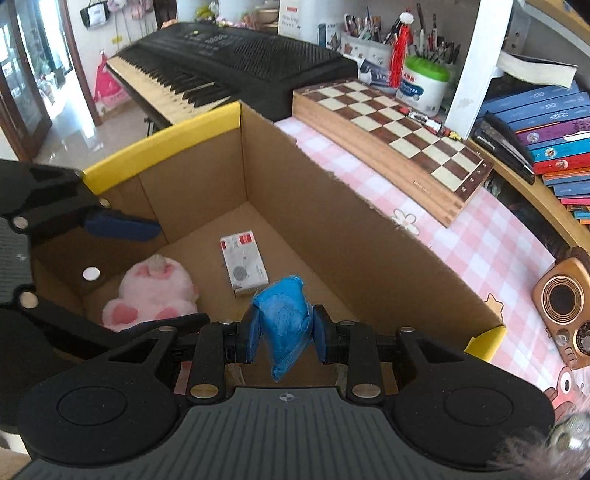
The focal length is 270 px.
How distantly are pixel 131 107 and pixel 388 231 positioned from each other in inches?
99.67

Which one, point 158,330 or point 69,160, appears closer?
point 158,330

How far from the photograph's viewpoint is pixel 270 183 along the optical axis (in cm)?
22.0

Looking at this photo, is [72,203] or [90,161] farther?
[90,161]

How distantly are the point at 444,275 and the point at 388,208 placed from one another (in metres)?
0.19

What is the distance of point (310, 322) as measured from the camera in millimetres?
127

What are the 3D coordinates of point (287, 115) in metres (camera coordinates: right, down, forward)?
(0.006, -0.203, 0.398)

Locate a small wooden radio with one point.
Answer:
[564, 302]

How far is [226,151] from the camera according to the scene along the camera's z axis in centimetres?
22.2

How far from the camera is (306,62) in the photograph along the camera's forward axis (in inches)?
16.34

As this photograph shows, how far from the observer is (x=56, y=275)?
18.0cm

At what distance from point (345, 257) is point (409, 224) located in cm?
14.1

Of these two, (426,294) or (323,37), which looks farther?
(323,37)

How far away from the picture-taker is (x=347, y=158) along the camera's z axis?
0.34 m

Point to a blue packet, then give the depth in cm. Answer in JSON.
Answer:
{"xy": [284, 318], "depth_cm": 12.8}

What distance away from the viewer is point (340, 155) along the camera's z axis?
34.2cm

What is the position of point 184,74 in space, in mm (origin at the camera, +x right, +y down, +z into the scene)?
(-216, -370, 484)

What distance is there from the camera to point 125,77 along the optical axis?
55.3 centimetres

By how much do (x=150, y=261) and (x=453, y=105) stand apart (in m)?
0.42

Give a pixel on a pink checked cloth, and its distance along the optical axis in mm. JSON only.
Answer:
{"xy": [460, 236], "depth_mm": 273}
